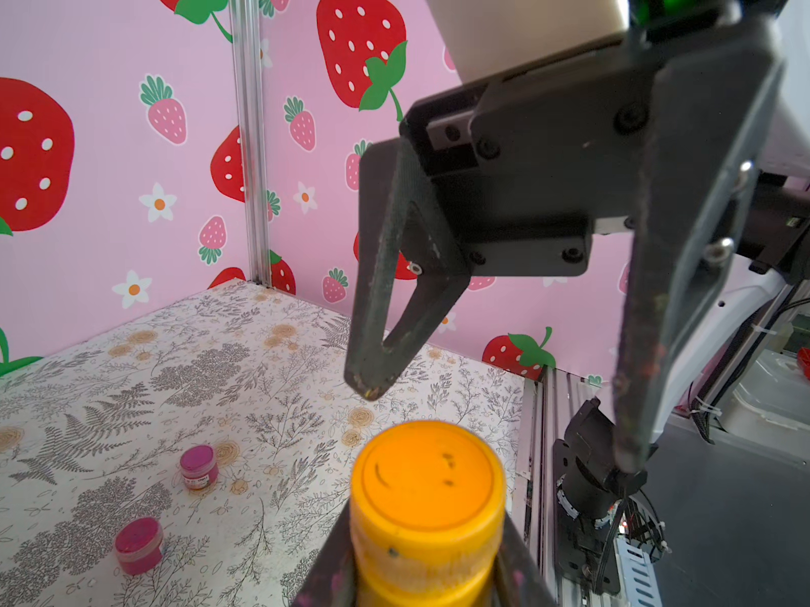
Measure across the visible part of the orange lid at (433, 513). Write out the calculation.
Physical span: about 2.8 cm
Endpoints: (350, 512), (504, 514)
Span in the image = sqrt((504 - 350)^2 + (514 - 512)^2) = 154 px
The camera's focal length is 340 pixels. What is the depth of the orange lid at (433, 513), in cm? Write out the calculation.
Distance = focal length * physical span / span in the image = 340 * 2.8 / 154 = 6.2 cm
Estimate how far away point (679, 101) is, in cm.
6.5
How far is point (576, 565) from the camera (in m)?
0.382
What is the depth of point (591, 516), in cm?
42.2
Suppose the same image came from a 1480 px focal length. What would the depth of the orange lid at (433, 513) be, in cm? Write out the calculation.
Distance = focal length * physical span / span in the image = 1480 * 2.8 / 154 = 26.9 cm
